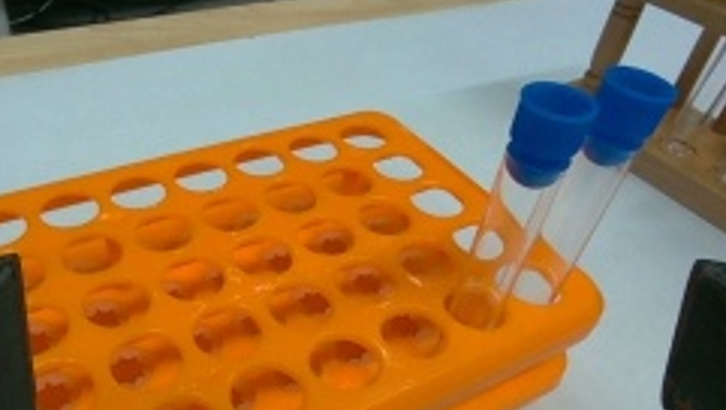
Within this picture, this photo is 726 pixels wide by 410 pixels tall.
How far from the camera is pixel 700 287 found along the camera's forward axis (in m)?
0.087

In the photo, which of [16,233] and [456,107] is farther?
[456,107]

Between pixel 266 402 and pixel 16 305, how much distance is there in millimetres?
91

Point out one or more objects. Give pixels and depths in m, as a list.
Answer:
- orange rack (146, 348): 0.161 m

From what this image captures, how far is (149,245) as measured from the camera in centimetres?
19.3

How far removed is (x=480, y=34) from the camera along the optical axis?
0.479 meters

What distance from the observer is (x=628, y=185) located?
34.8 cm

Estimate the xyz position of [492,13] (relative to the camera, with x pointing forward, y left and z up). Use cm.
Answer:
(51.4, -9.4, 14.1)

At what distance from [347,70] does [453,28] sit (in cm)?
11.3

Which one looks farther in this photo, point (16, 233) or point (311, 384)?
point (16, 233)

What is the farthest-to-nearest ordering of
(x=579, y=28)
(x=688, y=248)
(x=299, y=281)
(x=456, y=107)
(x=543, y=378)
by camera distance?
(x=579, y=28) → (x=456, y=107) → (x=688, y=248) → (x=543, y=378) → (x=299, y=281)

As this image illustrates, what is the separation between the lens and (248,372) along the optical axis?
159 mm

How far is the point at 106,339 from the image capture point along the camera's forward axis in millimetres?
159

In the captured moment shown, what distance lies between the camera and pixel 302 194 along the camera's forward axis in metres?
0.225

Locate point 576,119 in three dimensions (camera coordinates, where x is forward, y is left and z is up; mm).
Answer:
(142, -43, 17)

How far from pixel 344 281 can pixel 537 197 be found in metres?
0.064

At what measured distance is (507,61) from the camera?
0.448 m

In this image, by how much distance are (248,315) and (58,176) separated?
161 mm
